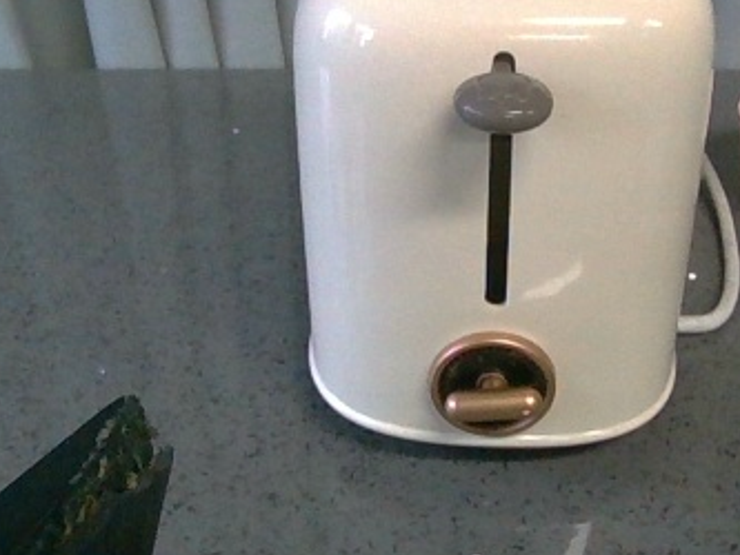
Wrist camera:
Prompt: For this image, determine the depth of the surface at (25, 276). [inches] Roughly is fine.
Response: 16

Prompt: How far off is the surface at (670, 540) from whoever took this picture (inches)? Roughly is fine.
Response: 11

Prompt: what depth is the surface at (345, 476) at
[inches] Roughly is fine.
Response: 12

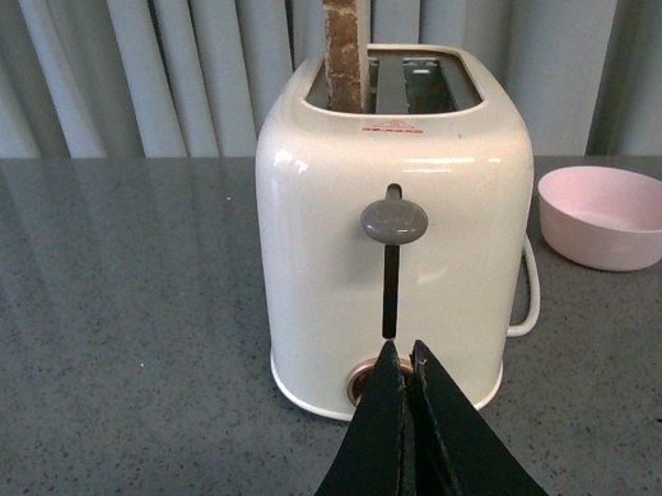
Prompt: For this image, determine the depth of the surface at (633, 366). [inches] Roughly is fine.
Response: 12

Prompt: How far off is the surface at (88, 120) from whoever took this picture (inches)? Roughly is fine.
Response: 24

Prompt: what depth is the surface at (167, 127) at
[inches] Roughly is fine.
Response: 23

